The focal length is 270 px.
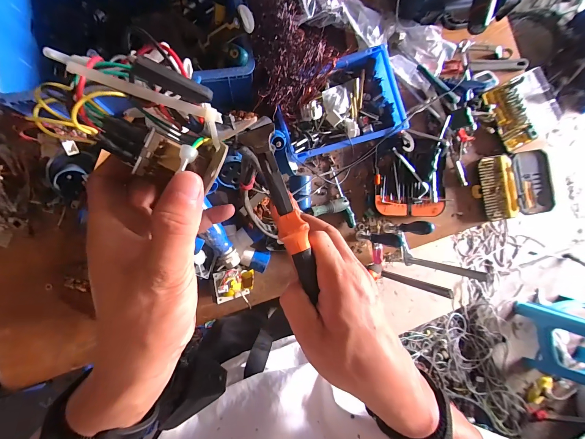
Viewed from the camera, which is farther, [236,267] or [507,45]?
[507,45]

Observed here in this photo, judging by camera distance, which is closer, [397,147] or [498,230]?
[397,147]

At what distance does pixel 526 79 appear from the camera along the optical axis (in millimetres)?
818

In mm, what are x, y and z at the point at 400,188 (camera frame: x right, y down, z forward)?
(305, -87, 771)

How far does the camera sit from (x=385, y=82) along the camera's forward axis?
0.706m

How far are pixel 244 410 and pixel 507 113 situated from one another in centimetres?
100.2

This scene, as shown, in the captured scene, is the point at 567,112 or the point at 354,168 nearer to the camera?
the point at 354,168

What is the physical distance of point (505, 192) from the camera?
2.700 ft

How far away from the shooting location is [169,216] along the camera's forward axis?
0.130 meters

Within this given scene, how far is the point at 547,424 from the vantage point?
163.8 centimetres

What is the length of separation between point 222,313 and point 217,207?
56.4cm

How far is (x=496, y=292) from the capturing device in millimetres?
1691

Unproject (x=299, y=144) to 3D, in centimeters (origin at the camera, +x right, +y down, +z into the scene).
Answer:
(1.6, -18.2, 66.0)

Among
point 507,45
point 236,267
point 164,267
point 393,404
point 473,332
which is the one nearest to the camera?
point 164,267

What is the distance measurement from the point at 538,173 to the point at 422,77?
0.442 metres

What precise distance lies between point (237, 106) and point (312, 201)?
1.003 ft

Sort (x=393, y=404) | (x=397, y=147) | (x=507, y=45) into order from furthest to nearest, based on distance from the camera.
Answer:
(x=507, y=45) → (x=397, y=147) → (x=393, y=404)

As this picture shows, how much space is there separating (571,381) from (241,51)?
8.276ft

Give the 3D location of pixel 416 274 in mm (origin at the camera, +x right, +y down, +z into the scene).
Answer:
(685, 305, 1513)

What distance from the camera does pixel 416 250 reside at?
175.0cm

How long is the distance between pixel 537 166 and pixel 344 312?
0.956m

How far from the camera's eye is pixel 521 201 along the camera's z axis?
2.697 feet

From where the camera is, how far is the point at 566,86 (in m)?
1.713
